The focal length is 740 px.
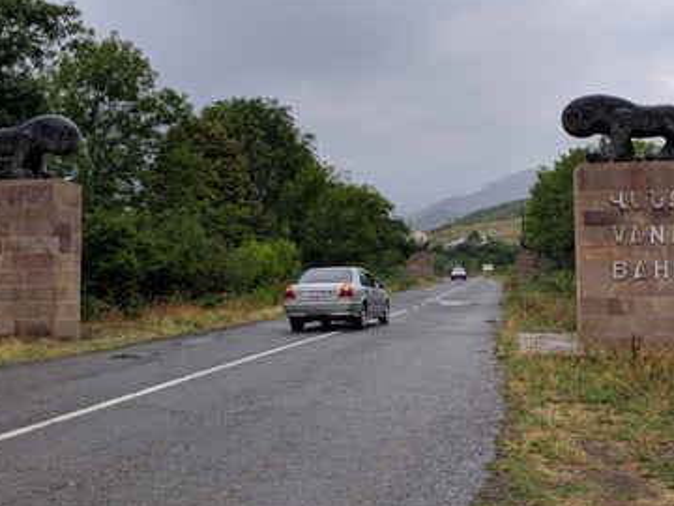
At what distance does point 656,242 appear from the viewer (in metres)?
12.3

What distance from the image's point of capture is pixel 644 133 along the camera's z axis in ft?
42.1

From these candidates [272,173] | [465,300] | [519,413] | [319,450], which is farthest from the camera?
[272,173]

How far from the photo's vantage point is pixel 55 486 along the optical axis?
5006 millimetres

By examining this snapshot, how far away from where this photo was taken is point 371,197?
64622 mm

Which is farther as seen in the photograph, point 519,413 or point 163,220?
point 163,220

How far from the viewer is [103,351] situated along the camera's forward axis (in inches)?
561

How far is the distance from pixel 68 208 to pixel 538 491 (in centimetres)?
1258

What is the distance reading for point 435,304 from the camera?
3346 centimetres

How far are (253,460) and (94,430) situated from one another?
190 centimetres

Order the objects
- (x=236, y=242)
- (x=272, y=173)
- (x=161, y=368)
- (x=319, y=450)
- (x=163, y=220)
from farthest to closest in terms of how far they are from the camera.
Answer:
(x=272, y=173)
(x=236, y=242)
(x=163, y=220)
(x=161, y=368)
(x=319, y=450)

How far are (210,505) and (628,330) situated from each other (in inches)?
377

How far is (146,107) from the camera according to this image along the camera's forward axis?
34.4 m

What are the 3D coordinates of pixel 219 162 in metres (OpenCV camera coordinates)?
(-7.70, -6.00, 48.62)

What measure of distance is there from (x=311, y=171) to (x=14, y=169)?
42686mm

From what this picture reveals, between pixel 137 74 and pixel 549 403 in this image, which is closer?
pixel 549 403

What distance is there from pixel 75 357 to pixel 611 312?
9343 millimetres

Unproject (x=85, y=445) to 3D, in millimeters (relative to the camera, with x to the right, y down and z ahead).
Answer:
(-2079, 1582, 6213)

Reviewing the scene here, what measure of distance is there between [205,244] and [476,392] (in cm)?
1997

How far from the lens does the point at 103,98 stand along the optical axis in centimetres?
3409

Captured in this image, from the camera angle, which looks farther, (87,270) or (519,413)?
(87,270)

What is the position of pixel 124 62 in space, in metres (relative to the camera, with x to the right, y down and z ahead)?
(-9.81, -8.79, 34.07)

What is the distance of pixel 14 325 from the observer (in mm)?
14917
